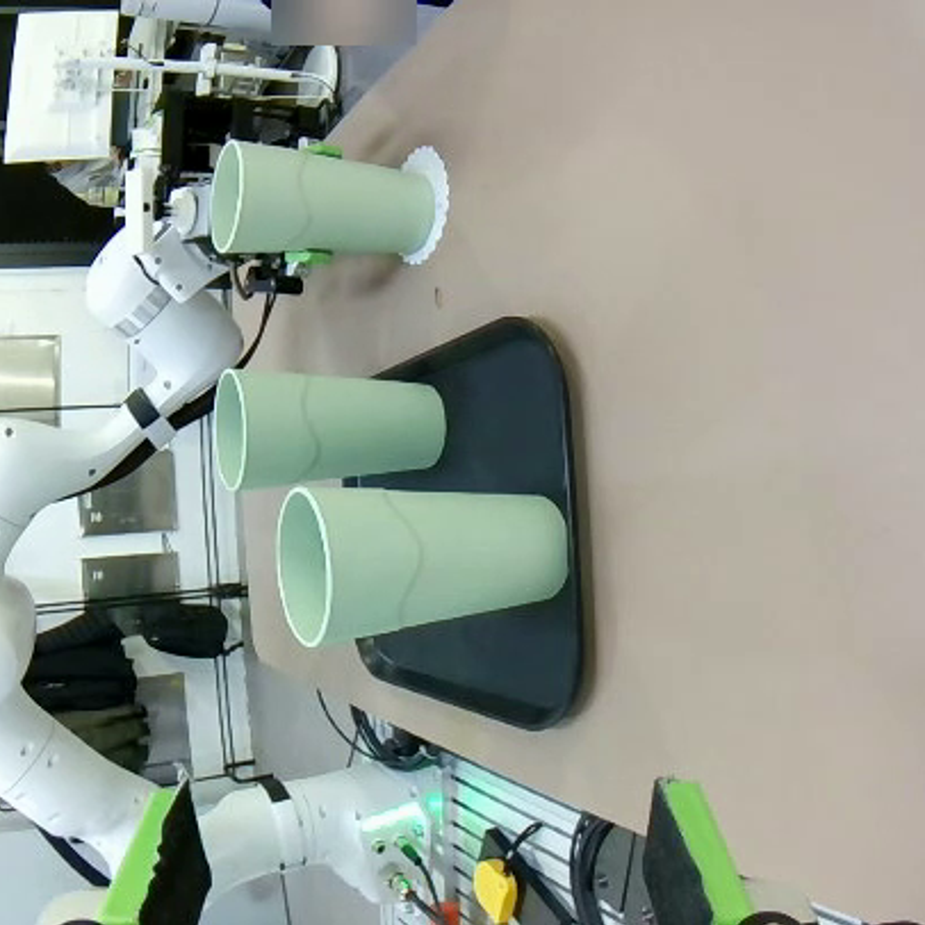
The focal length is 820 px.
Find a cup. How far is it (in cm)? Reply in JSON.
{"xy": [370, 559], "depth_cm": 41.6}
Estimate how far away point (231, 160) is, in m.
0.546
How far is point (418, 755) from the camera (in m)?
0.963
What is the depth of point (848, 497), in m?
0.310
